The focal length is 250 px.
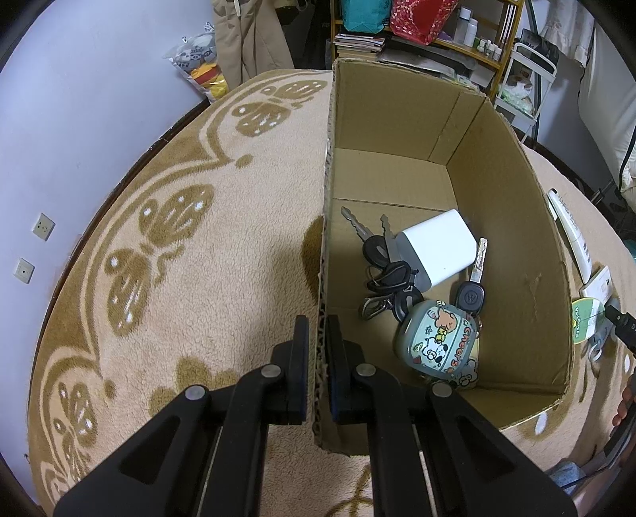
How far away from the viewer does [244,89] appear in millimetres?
371

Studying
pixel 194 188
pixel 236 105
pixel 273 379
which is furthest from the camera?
pixel 236 105

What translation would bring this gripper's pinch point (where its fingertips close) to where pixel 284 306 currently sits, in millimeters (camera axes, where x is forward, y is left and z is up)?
(63, 24, -3)

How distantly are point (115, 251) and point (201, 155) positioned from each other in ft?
0.566

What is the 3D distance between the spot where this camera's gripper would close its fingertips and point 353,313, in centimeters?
6.3

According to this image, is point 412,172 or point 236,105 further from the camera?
point 236,105

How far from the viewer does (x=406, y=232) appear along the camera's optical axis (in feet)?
0.602

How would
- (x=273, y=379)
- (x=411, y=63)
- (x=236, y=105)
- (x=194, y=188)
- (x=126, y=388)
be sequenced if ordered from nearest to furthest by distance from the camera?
1. (x=273, y=379)
2. (x=126, y=388)
3. (x=194, y=188)
4. (x=236, y=105)
5. (x=411, y=63)

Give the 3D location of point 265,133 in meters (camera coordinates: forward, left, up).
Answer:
(0.292, 0.065, 0.168)

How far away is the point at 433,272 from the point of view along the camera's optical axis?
169mm

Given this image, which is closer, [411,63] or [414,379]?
[414,379]

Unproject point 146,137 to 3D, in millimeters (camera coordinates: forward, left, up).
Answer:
(799, 744, 545)

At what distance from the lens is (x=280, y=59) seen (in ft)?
2.476

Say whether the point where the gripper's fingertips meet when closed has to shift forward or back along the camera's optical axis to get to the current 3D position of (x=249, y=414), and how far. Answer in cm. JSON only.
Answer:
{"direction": "back", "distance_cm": 7.5}

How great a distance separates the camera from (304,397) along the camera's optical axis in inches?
2.73

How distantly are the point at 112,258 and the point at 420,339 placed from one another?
33.8cm

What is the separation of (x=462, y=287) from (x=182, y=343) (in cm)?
24.4

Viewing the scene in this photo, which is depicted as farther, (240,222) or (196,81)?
(196,81)

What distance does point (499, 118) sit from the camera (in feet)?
0.440

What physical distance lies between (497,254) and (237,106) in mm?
416

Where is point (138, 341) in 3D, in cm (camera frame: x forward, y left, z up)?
(18.5, 17.2, -8.0)

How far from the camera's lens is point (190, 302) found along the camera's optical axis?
0.199m

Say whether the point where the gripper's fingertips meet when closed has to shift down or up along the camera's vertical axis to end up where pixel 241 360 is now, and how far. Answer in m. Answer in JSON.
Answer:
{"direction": "down", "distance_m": 0.045}

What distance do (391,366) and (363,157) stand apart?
204 mm

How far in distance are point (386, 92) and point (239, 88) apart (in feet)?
1.146

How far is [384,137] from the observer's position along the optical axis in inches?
8.74

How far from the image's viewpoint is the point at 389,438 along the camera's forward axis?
4.8 centimetres
